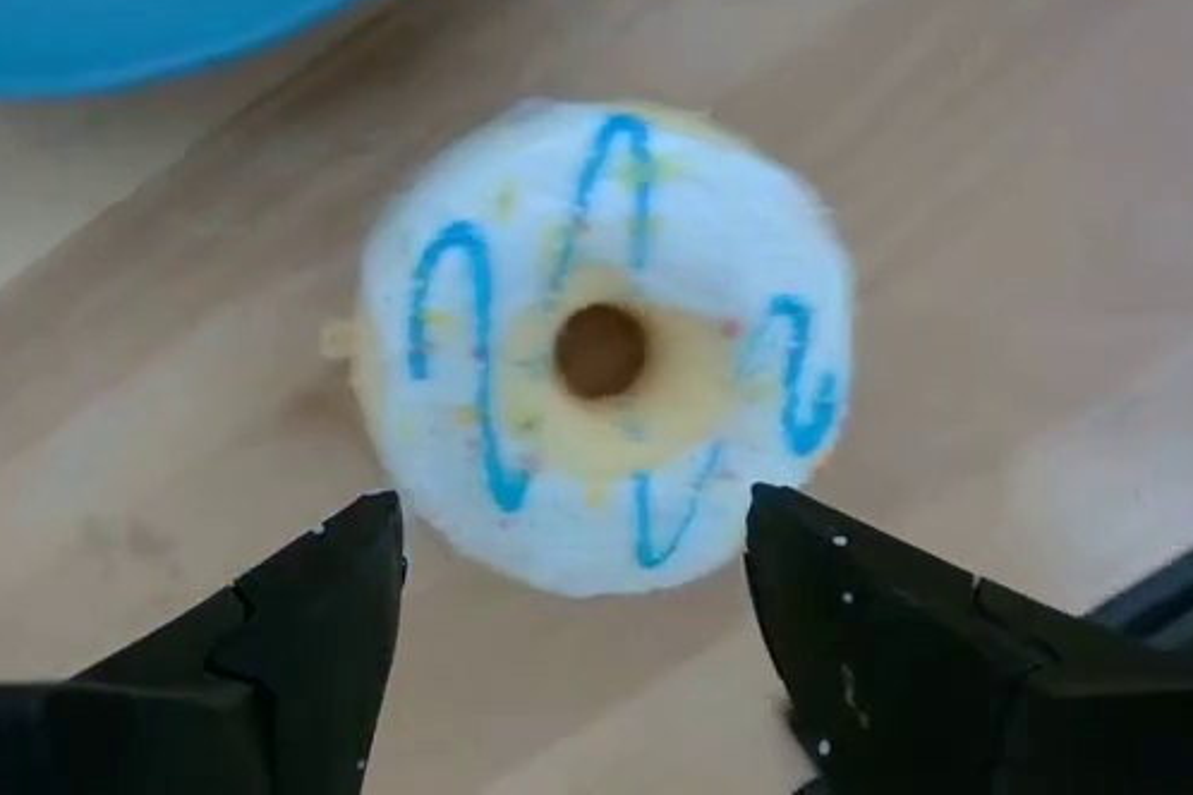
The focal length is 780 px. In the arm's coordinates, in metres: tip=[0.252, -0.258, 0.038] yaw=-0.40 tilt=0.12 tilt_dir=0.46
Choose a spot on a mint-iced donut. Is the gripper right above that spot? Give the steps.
Mint-iced donut: at (604, 324)
Where the gripper would land: (552, 467)
Gap right in the image ~ 0.010 m
Gap up in the image ~ 0.022 m
Image right, in the arm's axes = (cos(yaw), sin(yaw)) = (cos(-0.40), sin(-0.40)) = (0.921, -0.389)
Image up, in the arm's axes = (-sin(yaw), cos(yaw)) = (0.389, 0.921)
Move = gap right * image right + gap up * image up = 0.010 * (0.921, -0.389) + 0.022 * (0.389, 0.921) = (0.018, 0.016) m
Target = tip + move = (0.252, -0.258) + (0.018, 0.016) = (0.270, -0.242) m
Length of the move = sqrt(0.018**2 + 0.016**2) = 0.024 m
Lined up (within 0.02 m)? 0.024 >= 0.02, so no
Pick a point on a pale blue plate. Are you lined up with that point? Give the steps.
Pale blue plate: at (15, 15)
Where the gripper would land: (552, 467)
Gap right in the image ~ -0.084 m
Gap up in the image ~ 0.072 m
Image right, in the arm's axes = (cos(yaw), sin(yaw)) = (cos(-0.40), sin(-0.40)) = (0.921, -0.389)
Image up, in the arm's axes = (-sin(yaw), cos(yaw)) = (0.389, 0.921)
Move = gap right * image right + gap up * image up = -0.084 * (0.921, -0.389) + 0.072 * (0.389, 0.921) = (-0.049, 0.099) m
Target = tip + move = (0.252, -0.258) + (-0.049, 0.099) = (0.203, -0.159) m
Length of the move = sqrt((-0.049)**2 + 0.099**2) = 0.110 m
Lined up (within 0.02 m)? 0.110 >= 0.02, so no
